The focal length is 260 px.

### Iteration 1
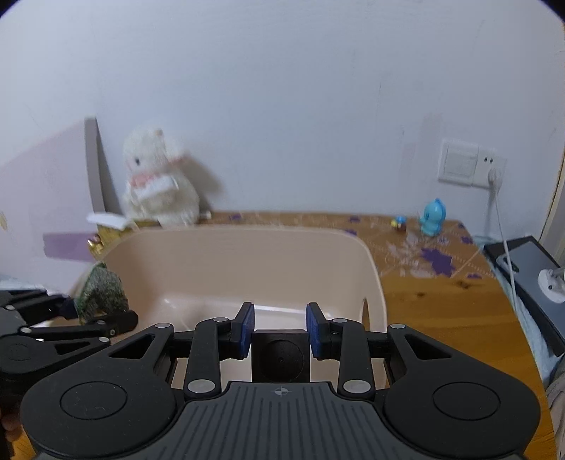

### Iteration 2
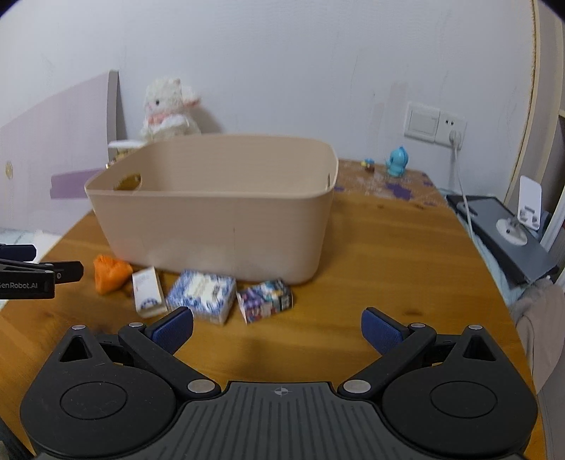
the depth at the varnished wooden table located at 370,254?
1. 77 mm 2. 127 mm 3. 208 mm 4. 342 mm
4
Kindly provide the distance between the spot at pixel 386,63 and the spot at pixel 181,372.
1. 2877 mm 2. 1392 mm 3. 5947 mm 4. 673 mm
4
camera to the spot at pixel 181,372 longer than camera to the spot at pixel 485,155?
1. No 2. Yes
1
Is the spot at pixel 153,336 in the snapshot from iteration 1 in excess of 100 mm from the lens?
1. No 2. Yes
1
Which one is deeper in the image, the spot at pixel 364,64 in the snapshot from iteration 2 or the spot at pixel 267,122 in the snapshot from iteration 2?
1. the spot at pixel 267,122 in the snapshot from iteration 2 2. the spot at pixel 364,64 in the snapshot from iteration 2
1
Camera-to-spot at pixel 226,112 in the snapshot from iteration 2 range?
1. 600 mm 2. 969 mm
1
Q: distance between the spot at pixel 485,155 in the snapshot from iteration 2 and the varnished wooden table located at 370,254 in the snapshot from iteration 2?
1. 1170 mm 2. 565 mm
2
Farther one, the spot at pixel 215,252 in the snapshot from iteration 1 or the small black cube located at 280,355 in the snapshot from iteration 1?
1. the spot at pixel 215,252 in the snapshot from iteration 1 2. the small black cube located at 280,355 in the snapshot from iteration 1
1
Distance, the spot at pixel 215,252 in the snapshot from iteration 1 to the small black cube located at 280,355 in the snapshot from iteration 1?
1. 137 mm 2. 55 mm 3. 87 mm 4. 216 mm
4
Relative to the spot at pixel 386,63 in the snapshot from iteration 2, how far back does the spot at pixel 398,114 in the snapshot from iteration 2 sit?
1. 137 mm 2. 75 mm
2
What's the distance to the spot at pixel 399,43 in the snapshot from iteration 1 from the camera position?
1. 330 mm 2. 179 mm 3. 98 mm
1
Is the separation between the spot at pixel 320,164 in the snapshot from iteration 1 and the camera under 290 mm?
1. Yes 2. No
2
